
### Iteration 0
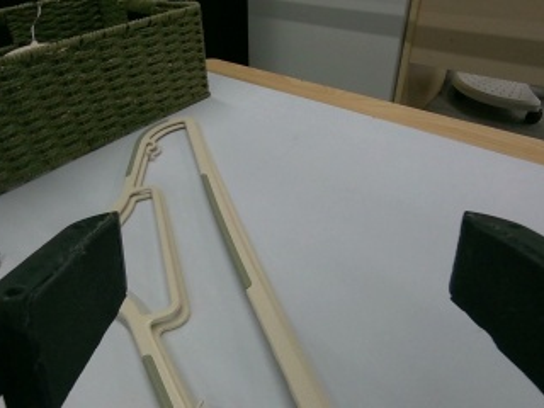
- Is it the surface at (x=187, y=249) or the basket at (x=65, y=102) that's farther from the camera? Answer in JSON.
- {"estimate": "basket at (x=65, y=102)"}

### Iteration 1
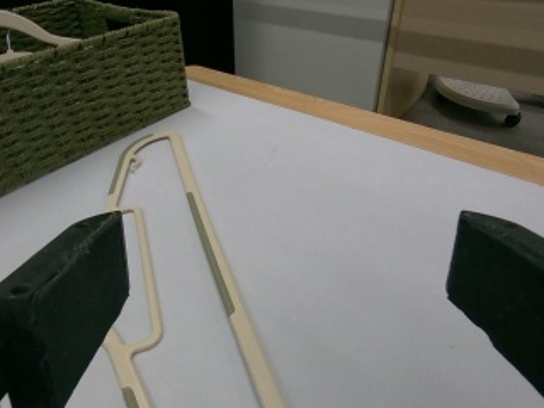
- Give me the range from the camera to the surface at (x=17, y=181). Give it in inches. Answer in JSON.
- {"estimate_in": 14.5}
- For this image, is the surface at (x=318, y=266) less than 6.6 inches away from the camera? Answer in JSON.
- {"estimate": false}

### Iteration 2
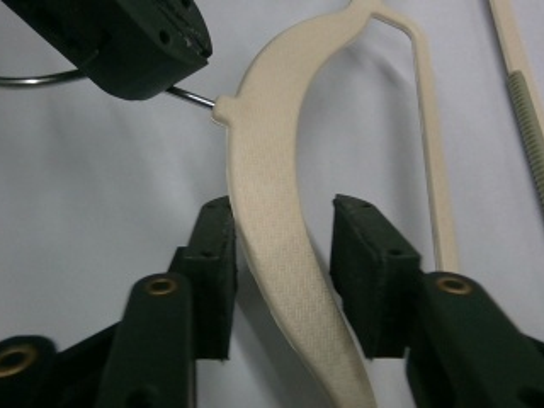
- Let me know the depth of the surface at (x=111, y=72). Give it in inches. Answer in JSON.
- {"estimate_in": 3.2}
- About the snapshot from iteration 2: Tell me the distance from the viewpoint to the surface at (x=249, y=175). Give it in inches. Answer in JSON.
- {"estimate_in": 3.3}
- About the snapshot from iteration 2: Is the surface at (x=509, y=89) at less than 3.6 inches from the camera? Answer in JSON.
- {"estimate": false}
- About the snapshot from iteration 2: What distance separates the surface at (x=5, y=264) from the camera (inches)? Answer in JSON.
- {"estimate_in": 4.2}
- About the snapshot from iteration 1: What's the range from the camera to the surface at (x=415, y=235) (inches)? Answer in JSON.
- {"estimate_in": 12.3}
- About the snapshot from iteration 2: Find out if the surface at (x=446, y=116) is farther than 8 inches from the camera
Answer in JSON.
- {"estimate": false}
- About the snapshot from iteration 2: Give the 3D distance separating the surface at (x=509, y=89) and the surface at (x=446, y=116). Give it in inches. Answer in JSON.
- {"estimate_in": 1.5}
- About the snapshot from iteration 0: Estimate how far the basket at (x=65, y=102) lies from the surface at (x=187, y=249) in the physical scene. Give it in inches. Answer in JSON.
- {"estimate_in": 8.7}
